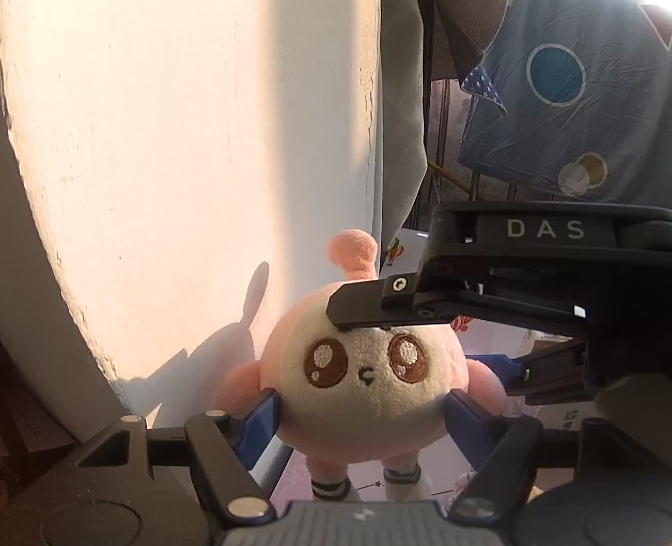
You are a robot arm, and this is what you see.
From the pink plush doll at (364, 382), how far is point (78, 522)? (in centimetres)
Around 10.6 cm, point to point.
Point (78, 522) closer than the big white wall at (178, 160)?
Yes
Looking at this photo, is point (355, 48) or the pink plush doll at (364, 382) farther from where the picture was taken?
Point (355, 48) is the more distant one.
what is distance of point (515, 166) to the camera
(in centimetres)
That's 119.4 cm.
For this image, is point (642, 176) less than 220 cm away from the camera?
Yes
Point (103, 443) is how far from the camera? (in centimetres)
7.7 cm.
